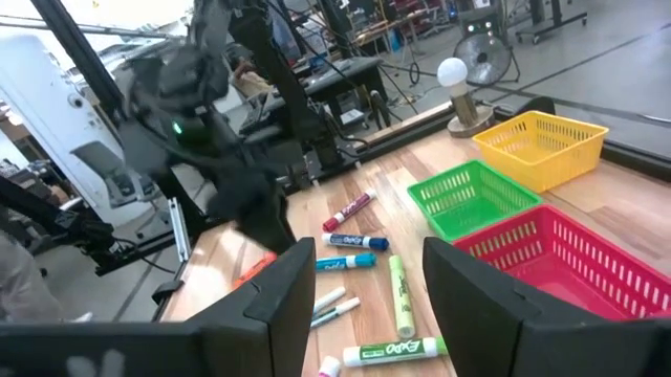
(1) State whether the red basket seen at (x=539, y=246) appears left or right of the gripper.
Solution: Right.
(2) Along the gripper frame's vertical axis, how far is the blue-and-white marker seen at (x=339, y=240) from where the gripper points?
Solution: Down: 8.0 in.
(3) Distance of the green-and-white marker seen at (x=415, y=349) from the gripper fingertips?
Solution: Approximately 10.0 in.
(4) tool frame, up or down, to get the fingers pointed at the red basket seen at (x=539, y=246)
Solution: Down.
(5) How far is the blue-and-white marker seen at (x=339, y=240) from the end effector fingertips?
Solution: Approximately 16.7 in.
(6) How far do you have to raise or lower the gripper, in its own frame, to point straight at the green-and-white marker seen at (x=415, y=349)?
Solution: Down: 7.7 in.
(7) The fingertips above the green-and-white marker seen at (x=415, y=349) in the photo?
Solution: Yes.
